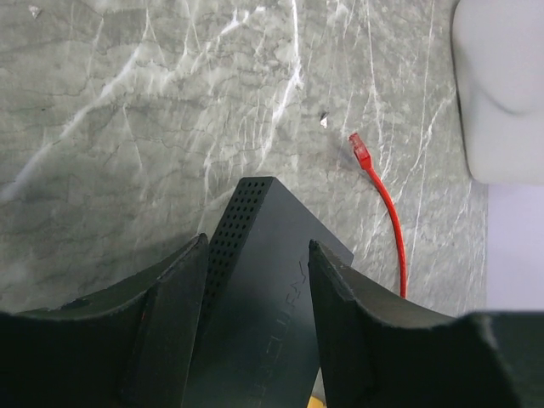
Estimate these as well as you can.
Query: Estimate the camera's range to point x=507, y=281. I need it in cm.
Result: 70.0 cm
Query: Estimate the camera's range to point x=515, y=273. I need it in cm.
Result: 68.9 cm
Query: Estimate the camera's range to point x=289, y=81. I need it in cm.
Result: 21.6 cm
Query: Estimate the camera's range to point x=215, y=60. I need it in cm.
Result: 17.3 cm
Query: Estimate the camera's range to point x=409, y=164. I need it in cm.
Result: 36.6 cm
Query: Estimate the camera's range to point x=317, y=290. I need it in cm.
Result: 12.2 cm
